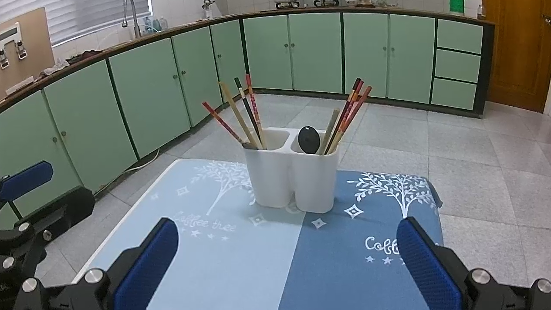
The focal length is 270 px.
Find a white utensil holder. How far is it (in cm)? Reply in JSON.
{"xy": [283, 171], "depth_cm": 42.3}
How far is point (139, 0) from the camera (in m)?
1.783
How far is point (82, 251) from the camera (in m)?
0.965
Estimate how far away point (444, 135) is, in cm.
159.6
